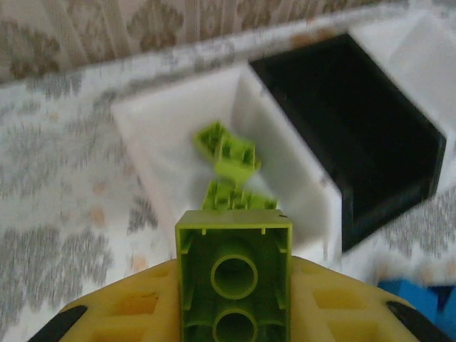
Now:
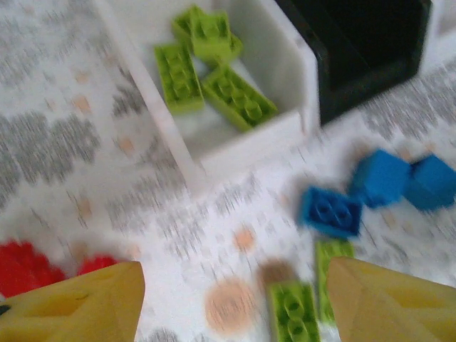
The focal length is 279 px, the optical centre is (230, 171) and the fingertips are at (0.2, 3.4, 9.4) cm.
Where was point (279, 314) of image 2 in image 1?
out of view
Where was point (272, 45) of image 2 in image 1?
[295, 174]
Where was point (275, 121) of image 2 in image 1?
[298, 249]
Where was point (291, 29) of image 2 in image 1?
[317, 168]
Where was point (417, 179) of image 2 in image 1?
[447, 317]
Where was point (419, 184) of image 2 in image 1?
[450, 323]
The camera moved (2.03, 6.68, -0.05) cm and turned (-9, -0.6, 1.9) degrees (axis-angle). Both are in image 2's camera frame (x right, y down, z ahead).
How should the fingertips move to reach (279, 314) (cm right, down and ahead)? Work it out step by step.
Same point in image 1: out of view, so can't triangulate
Depth ≈ 20.3 cm
Right of the camera ≈ 3.6 cm
Down from the camera ≈ 10.6 cm
Offset = (right, down, depth) - fingertips = (3.6, 10.6, 20.3) - (0.2, 3.4, 9.4) = (3.4, 7.2, 10.9) cm
Between the fingers? no
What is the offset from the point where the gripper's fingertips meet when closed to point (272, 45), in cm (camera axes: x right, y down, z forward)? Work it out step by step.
Same point in image 1: (295, 174)
Lens distortion: small
Corrected for the turn = (295, 174) rotated by (9, 0.6, -1.9) degrees = (298, 128)
Shift in y = 128 - 45 = 83 px
Pixels from centre = 128 - 171 = -43 px
Depth = (focal length · move down - pixels from centre · move ahead) / shift = (279 · 6.68 - (-43) · (-0.05)) / 83 = (1863.72 - 2.15) / 83 = 1861.57 / 83 = 22.4 cm
Right of the camera = (x - centre x) · depth / focal length = (272 - 230) · 22.4 / 279 = 3.4 cm
Down from the camera = (y - centre y) · depth / focal length = (45 - 171) · 22.4 / 279 = -10.1 cm
Offset = (right, down, depth) - fingertips = (3.4, -10.1, 22.4) - (0.2, 3.4, 9.4) = (3.2, -13.5, 13.0) cm
Between the fingers? no
